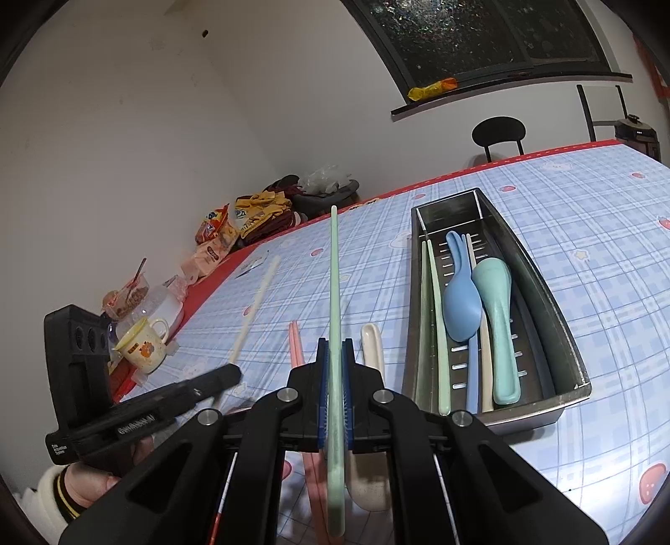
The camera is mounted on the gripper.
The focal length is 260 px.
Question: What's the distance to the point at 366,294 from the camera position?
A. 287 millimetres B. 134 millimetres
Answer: A

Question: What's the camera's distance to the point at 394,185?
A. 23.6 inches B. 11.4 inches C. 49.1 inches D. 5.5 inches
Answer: C

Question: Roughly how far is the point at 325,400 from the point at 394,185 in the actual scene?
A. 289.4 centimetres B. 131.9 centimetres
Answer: B

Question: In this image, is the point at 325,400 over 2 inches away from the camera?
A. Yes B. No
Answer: A

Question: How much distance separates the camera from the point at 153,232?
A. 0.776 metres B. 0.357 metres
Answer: A

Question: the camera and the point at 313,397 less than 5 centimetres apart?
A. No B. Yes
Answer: A

